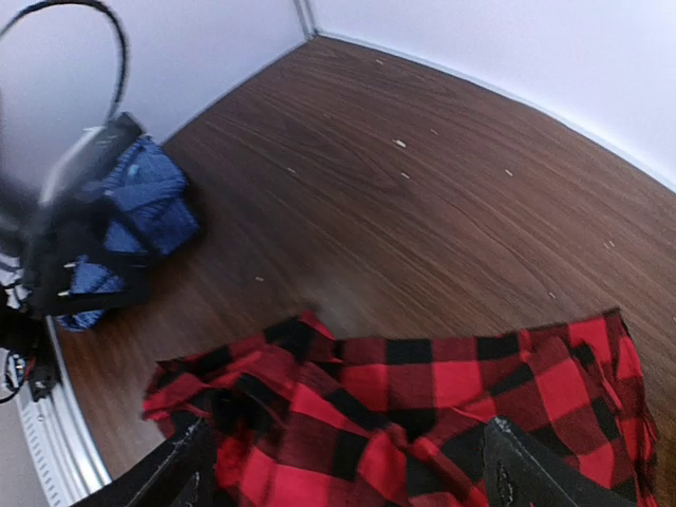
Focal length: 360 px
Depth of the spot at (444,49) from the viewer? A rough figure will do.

About 50 centimetres.

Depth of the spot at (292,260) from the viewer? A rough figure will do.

About 38 centimetres.

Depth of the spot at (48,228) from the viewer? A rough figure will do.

About 19 centimetres.

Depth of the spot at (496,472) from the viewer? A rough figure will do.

About 8 centimetres.

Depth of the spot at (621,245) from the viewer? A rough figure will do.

About 30 centimetres.

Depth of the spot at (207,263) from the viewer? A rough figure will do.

About 40 centimetres.

